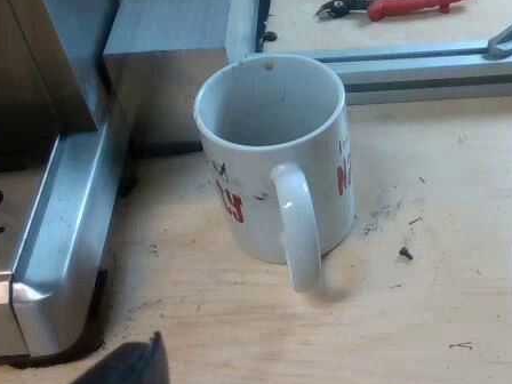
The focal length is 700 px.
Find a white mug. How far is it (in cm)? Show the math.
Position in the image: (271, 111)
Opposite edges: (218, 191), (348, 154)
Span in the image = √((348 − 218)² + (191 − 154)²) = 135 px
Physical span ≈ 7.7 cm
Distance = focal length × physical span ÷ span in the image = 700 × 7.7 ÷ 135 = 39.9 cm
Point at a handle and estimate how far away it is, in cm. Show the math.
Position in the image: (288, 178)
Opposite edges: (286, 163), (310, 288)
Span in the image = √((310 − 286)² + (288 − 163)²) = 127 px
Physical span ≈ 6.7 cm
Distance = focal length × physical span ÷ span in the image = 700 × 6.7 ÷ 127 = 36.9 cm
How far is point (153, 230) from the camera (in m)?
0.454
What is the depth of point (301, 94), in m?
0.422
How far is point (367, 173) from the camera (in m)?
0.478
